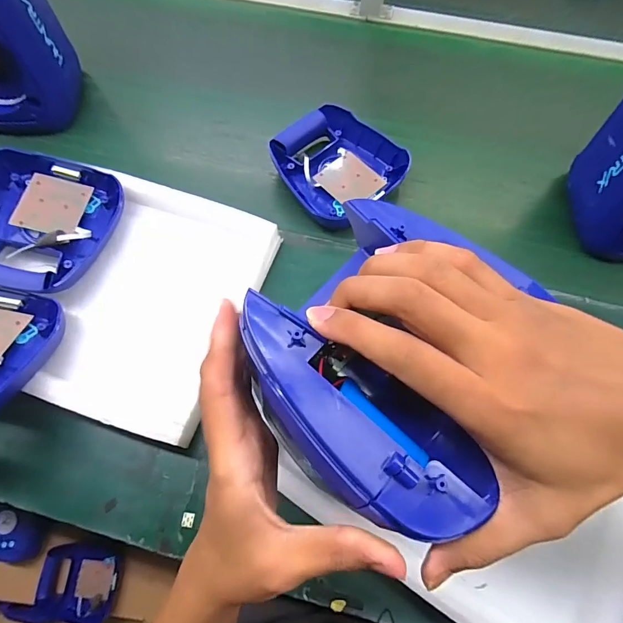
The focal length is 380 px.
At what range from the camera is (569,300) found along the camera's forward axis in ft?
1.645

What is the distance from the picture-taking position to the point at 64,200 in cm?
49.2

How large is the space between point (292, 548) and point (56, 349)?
380mm

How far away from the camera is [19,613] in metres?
0.893

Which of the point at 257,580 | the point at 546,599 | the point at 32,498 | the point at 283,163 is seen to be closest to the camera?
the point at 257,580

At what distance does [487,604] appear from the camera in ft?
1.132

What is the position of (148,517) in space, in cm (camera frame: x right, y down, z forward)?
(-16.8, 21.2, 38.7)

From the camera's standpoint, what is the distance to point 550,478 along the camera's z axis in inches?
6.76

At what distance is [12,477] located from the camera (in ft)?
1.320

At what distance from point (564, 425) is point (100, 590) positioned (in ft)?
3.635

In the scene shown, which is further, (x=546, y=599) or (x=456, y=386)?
(x=546, y=599)

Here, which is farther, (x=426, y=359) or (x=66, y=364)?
(x=66, y=364)

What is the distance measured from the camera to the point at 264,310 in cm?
21.1

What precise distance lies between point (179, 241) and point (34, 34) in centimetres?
36.3

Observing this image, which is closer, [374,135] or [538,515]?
[538,515]

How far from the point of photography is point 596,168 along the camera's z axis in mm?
485

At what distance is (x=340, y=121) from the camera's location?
1.901 ft

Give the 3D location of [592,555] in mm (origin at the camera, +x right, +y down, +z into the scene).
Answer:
(269, 233, 361)

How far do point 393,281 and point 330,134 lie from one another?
47.0 cm

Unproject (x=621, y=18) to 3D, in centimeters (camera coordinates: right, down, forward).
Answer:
(66.3, -62.6, 80.6)

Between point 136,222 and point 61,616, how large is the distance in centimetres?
95.8

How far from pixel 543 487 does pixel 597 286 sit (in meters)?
0.530

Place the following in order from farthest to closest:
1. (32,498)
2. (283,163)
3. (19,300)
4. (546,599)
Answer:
1. (283,163)
2. (19,300)
3. (32,498)
4. (546,599)
